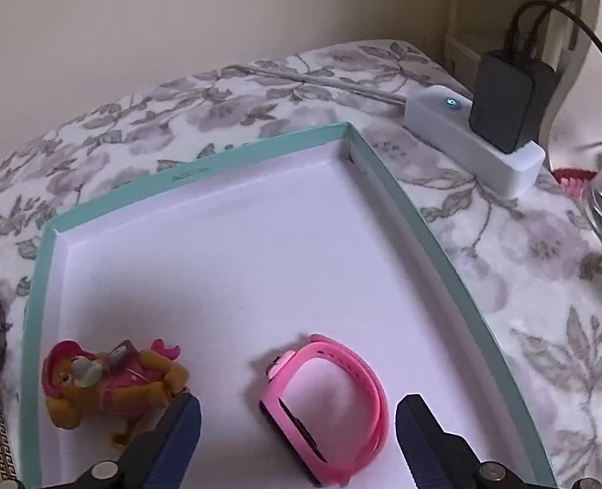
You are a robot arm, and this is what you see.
What is the true 3D distance from the teal-rimmed box lid near [460, 294] to the pink wristband watch near [324, 412]? In cm, please. No need to be exact. Leave out the unit.
Answer:
8
What is the depth value of point [225, 160]? In cm, please. No need to be exact. Leave out the unit.
Answer:
24
Where along the depth axis is the pink wristband watch near [324, 412], counting from the camera? In cm, please. No need to be exact. Leave out the unit.
Answer:
15
Does the teal-rimmed box lid near [460, 294] fall at a range of less than 7.1cm from the camera? Answer yes or no.
Answer:
no
I need to know: is point [74, 246] over 53cm from the camera? Answer yes or no.
Answer:
no
Tell me how far into the scene point [569, 95] sits, measured from the camera. In cm, please. No need to be exact. Leave out the unit.
Answer:
22
How far is point [137, 313] from where the picture was taken? In cm, please. No need to be exact. Leave out the unit.
Answer:
20
